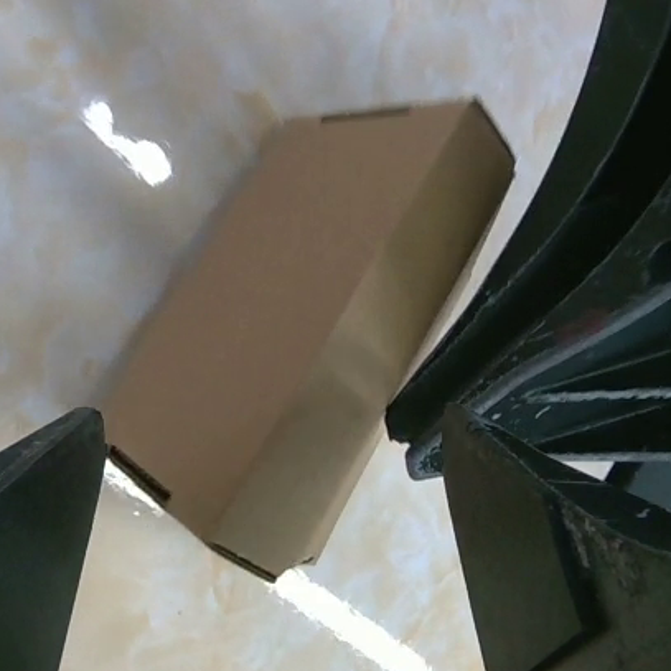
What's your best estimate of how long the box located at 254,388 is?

130 mm

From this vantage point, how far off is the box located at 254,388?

162 mm

